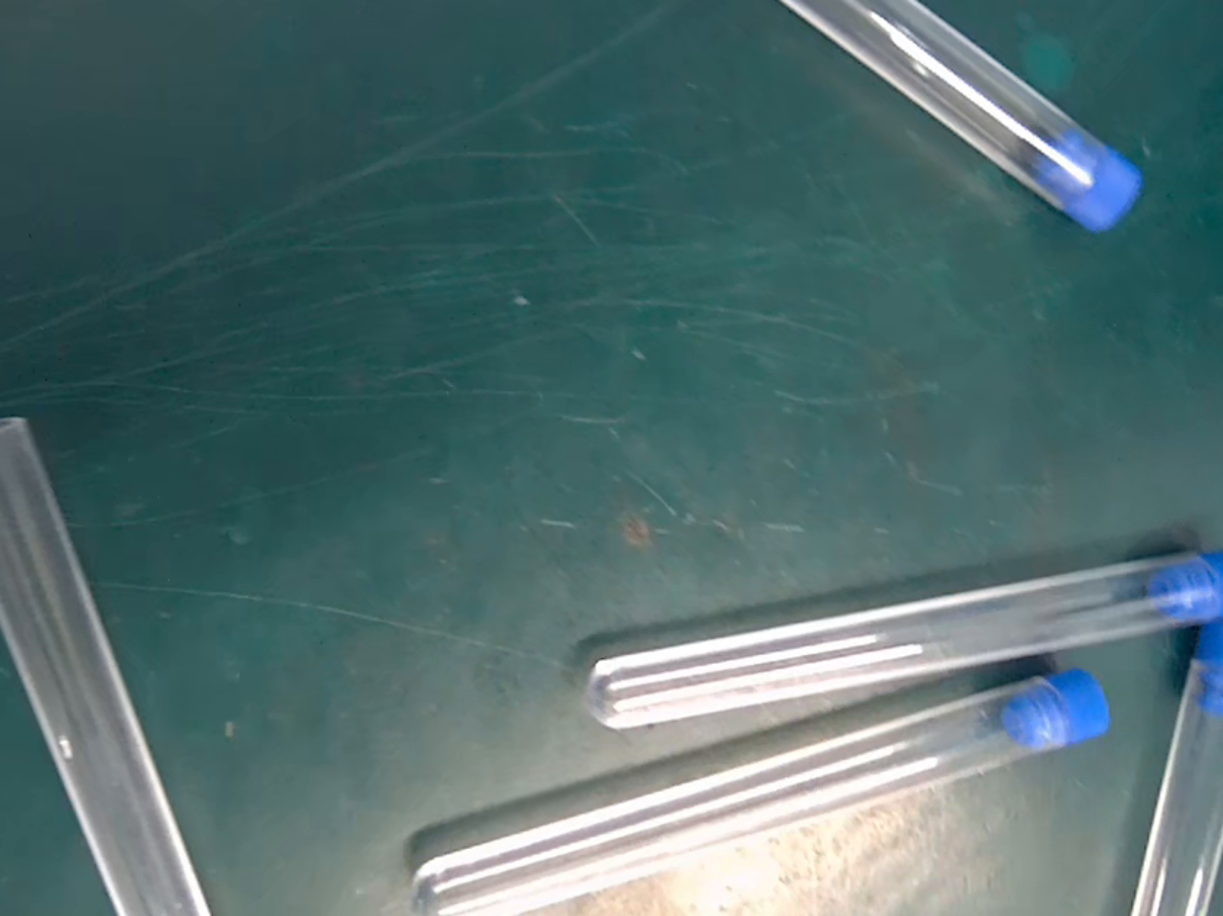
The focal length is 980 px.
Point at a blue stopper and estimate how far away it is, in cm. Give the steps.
Location: (1060, 713)
Edge pixels: (1004, 728), (1104, 695)
Span in pixels = sqrt((1104 - 1004)^2 + (728 - 695)^2) = 105 px
True span: about 2.5 cm
Depth = focal length * true span / span in pixels = 980 * 2.5 / 105 = 23.3 cm
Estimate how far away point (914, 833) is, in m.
0.230
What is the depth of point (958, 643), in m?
0.229
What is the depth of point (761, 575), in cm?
21.8
